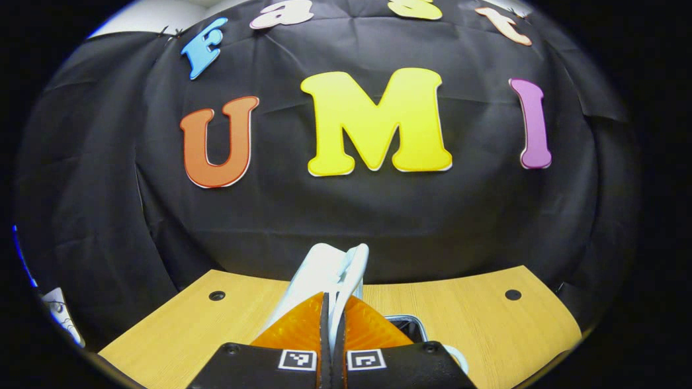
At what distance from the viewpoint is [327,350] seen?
0.212 feet

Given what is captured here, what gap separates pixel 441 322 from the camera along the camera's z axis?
343 mm

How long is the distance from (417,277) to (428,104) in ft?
1.596

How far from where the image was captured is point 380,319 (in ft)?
0.308

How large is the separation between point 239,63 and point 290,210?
0.535 meters

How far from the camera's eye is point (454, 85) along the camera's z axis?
0.391 meters

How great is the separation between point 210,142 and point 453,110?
0.644 m

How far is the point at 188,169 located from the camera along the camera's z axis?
1.693ft

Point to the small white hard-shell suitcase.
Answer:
(329,274)

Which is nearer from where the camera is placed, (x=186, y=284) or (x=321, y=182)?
(x=321, y=182)

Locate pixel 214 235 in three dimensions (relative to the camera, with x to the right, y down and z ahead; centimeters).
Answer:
(-39.8, 13.6, 53.3)

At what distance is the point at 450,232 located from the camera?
454 mm

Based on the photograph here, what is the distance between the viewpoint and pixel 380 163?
1.441 ft

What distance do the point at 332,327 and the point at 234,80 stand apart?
679 mm

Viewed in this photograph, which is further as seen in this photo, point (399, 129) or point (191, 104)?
point (191, 104)

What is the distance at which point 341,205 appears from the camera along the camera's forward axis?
472 millimetres

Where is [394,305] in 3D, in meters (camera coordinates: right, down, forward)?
(0.120, 0.297, 0.426)

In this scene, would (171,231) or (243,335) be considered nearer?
(243,335)
